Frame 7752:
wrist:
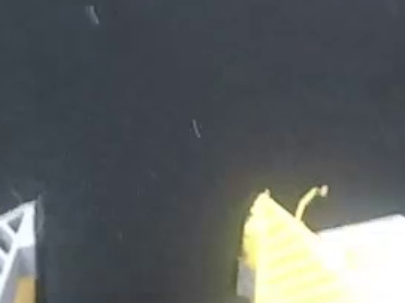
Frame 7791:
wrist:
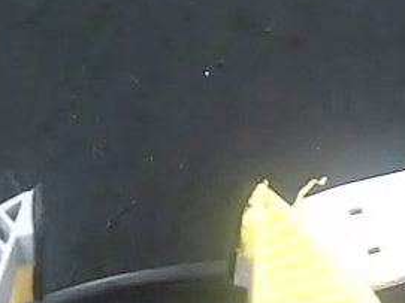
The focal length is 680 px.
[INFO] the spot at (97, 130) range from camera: 0.22m
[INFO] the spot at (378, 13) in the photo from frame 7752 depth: 0.33m
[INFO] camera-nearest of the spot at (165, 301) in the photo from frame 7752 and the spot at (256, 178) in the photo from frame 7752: The spot at (165, 301) in the photo from frame 7752
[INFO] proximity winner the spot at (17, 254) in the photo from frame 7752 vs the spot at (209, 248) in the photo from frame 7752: The spot at (17, 254) in the photo from frame 7752
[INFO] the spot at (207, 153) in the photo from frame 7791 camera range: 0.22m
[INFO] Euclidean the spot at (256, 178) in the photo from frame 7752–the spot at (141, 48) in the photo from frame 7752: 0.07m
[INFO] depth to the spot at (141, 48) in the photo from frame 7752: 0.27m
